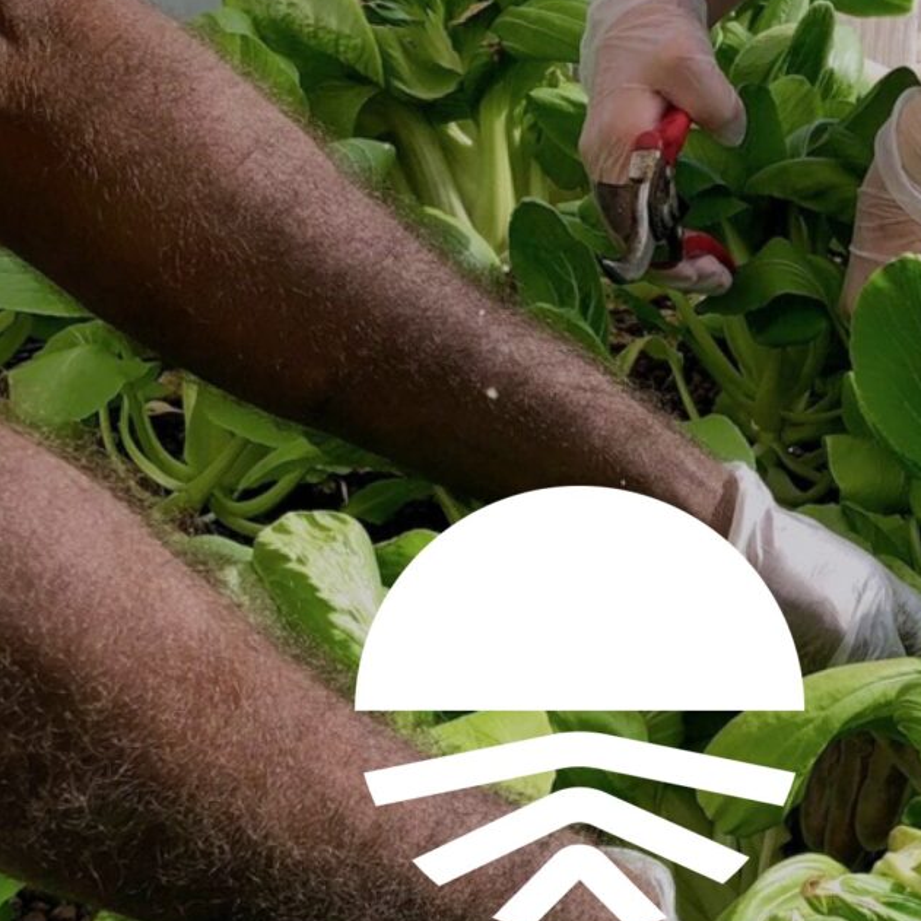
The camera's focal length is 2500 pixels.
Q: If I'm looking through this camera, how far away is the red-handled pruning shears?
a) 0.36 meters b) 0.70 meters c) 1.38 meters d) 2.73 meters
A: c)
